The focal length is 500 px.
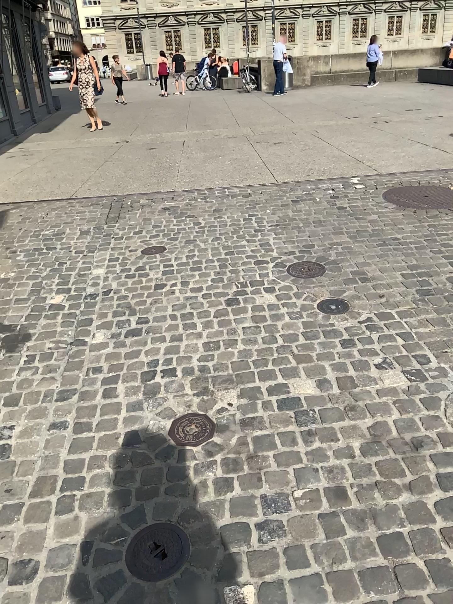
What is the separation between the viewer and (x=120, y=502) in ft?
5.94

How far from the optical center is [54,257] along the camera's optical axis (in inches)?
149

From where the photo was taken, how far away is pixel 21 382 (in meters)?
2.47

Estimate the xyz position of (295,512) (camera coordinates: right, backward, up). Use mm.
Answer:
(237, -1715, -739)

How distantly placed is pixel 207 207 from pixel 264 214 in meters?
0.59

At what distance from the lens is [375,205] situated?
433 centimetres

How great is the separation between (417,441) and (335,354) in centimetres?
65

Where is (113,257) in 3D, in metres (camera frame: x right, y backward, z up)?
(-0.84, -3.76, 0.29)

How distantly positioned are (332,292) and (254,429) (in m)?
1.25

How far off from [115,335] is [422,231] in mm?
2400

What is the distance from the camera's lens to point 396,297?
2.95 metres

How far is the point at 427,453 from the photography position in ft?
6.26

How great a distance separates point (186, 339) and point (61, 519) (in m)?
1.15

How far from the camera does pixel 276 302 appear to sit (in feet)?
9.88

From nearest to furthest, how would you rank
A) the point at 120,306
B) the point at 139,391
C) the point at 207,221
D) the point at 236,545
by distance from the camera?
the point at 236,545 < the point at 139,391 < the point at 120,306 < the point at 207,221

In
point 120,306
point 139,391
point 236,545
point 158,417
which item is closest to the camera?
point 236,545

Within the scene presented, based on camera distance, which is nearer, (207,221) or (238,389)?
(238,389)

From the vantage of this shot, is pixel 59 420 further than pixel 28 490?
Yes

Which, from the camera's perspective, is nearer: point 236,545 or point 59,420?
point 236,545

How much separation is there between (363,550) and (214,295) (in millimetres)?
1826

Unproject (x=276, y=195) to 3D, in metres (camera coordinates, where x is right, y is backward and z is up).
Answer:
(0.48, -4.77, 0.95)

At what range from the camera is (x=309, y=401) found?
222cm

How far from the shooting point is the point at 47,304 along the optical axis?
3162mm
